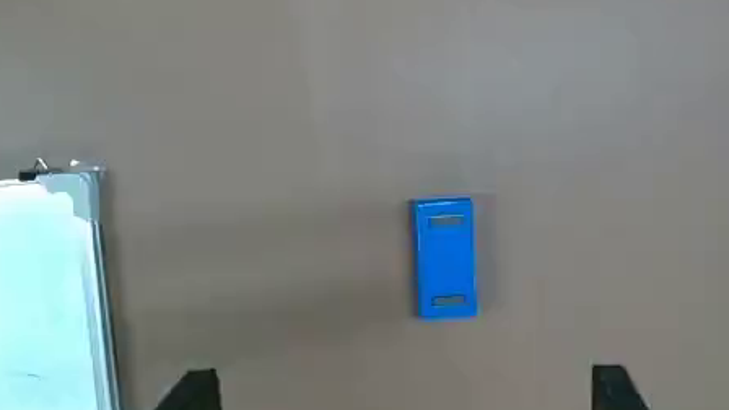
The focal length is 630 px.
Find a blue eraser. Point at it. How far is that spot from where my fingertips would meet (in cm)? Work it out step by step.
Where the fingertips would meet: pixel (411, 370), depth ≈ 15.6 cm
Blue eraser: pixel (441, 220), depth ≈ 56.1 cm
Forward = object depth - fingertip depth = 56.1 - 15.6 = 40.5 cm
Right of the fingertips ≈ 0.4 cm
Down from the fingertips ≈ 0.9 cm
Distance = √(forward² + right² + down²) = √(40.5² + 0.4² + 0.9²) = 40.5 cm
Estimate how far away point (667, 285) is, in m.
0.60
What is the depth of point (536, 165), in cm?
59.7
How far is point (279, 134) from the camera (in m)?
0.59
